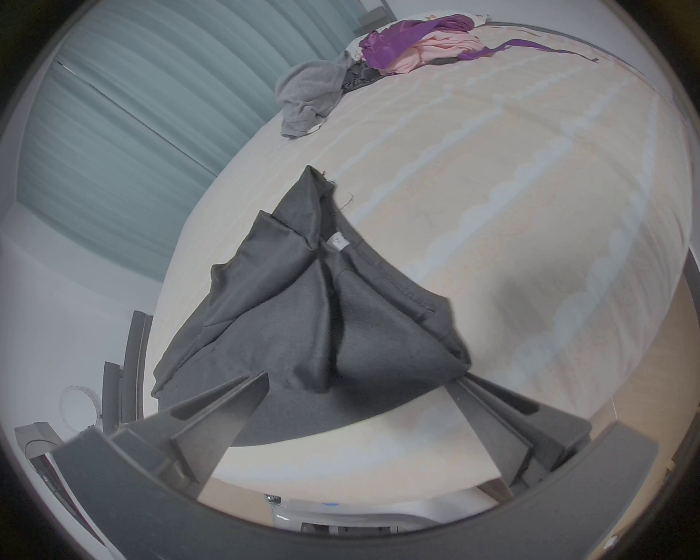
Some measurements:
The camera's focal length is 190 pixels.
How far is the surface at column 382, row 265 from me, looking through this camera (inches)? It's roughly 4.9 in from the lens.
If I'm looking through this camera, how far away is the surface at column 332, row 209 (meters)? Its depth is about 0.172 m.
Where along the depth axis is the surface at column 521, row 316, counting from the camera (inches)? The surface at column 521, row 316 sits about 2.8 in away.
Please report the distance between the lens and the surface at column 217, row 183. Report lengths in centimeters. Its depth is about 79.7 cm.
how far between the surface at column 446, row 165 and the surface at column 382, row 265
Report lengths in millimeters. Straight line: 99 mm.
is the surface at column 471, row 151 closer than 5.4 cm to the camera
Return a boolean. false
